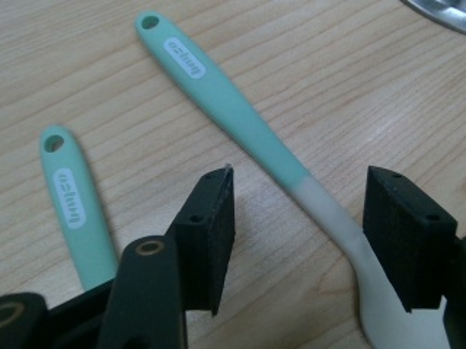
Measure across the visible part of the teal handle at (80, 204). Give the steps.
True size ~ 1.4 cm
Endpoints: (57, 211), (97, 199)
Apparent size = sqrt((97 - 57)**2 + (211 - 199)**2) = 42 px
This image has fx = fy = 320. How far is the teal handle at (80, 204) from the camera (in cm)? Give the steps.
Distance = focal length * true size / apparent size = 320 * 1.4 / 42 = 10.7 cm
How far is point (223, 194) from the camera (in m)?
0.085
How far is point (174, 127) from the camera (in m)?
0.129
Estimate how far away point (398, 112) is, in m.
0.132
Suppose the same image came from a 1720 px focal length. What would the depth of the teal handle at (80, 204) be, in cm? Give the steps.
Distance = focal length * true size / apparent size = 1720 * 1.4 / 42 = 57.3 cm
